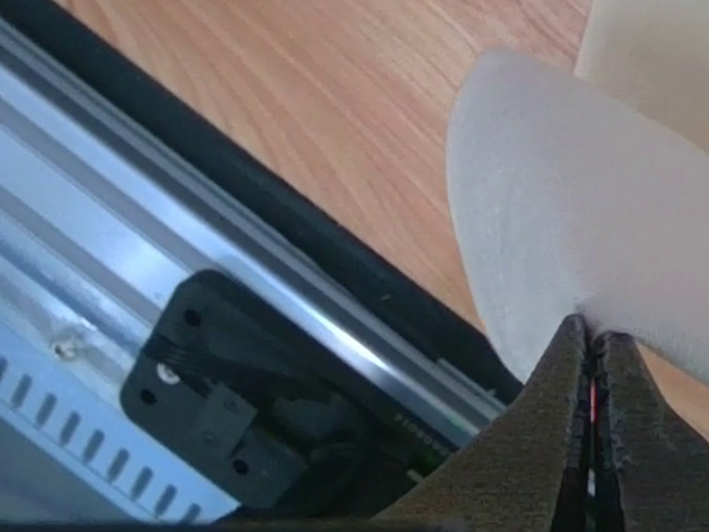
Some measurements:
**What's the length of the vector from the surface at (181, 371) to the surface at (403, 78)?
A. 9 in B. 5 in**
B.

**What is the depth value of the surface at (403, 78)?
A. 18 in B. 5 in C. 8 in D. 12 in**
D.

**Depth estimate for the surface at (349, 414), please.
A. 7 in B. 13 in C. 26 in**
B.

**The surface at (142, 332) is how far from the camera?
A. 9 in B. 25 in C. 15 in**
C.

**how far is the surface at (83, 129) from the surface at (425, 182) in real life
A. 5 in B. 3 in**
A.

